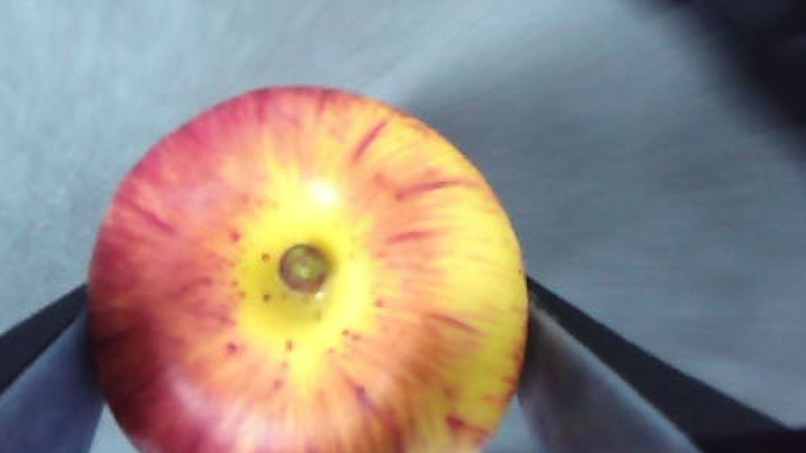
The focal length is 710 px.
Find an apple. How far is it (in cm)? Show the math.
Position in the image: (309, 290)
Endpoints: (89, 318), (524, 283)
Span in pixels = √((524 − 89)² + (318 − 283)²) = 436 px
Actual span ≈ 6.6 cm
Distance = focal length × actual span / span in pixels = 710 × 6.6 / 436 = 10.7 cm
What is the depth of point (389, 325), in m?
0.10
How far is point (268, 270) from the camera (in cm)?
9.9
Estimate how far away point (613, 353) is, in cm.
9.9
